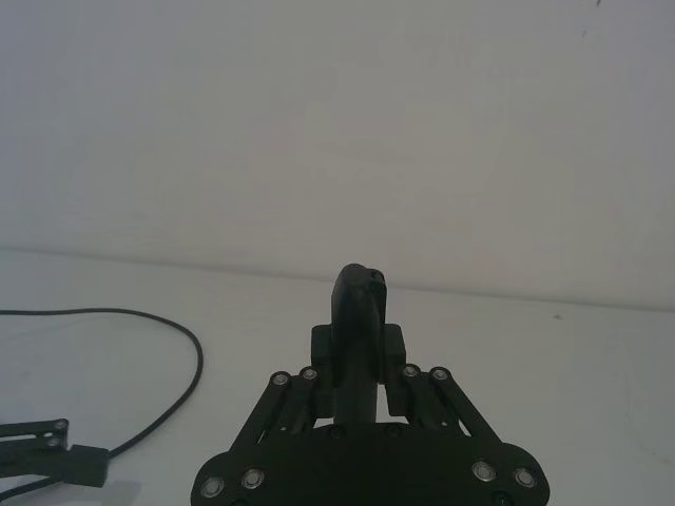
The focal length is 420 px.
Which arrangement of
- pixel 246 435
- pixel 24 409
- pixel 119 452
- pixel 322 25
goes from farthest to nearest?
pixel 322 25 > pixel 24 409 > pixel 119 452 > pixel 246 435

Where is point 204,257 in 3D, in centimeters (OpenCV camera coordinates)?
(-17.8, 0.6, 54.4)

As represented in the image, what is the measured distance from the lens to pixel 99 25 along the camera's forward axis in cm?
42.9

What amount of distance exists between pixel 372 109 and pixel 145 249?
349 mm

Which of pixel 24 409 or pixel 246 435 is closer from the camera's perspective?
pixel 246 435

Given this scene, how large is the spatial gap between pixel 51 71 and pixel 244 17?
0.769 ft

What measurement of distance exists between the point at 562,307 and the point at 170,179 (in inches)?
19.09

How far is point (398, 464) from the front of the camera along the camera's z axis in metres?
0.101

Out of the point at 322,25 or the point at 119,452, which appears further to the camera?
the point at 322,25

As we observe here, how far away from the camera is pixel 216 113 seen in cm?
45.5

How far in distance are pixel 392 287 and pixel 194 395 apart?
0.270 meters

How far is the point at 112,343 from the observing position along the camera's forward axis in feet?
1.318

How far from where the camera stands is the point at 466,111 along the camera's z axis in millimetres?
419

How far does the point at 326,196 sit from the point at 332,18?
0.183 m

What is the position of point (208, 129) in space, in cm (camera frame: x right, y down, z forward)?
(-14.8, -14.0, 46.5)

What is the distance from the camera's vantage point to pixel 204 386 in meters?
0.355

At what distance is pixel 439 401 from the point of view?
0.138 meters

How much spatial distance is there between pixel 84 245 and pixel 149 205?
4.92 inches

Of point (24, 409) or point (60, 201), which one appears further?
point (60, 201)

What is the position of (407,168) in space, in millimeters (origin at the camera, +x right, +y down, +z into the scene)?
(75, -93, 454)

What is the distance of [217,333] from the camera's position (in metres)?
0.418

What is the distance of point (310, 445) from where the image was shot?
4.22 inches

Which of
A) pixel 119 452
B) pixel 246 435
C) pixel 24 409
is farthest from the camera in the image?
pixel 24 409
